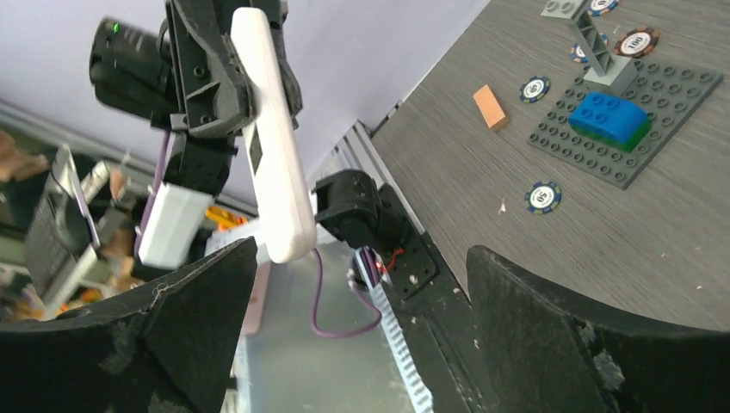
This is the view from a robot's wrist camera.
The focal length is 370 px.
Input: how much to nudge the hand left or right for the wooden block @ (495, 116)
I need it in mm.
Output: right 175 mm
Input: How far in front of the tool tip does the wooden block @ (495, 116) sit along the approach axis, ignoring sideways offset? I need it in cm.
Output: 33.1 cm
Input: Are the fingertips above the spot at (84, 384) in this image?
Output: yes
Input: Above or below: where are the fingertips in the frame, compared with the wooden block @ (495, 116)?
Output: below
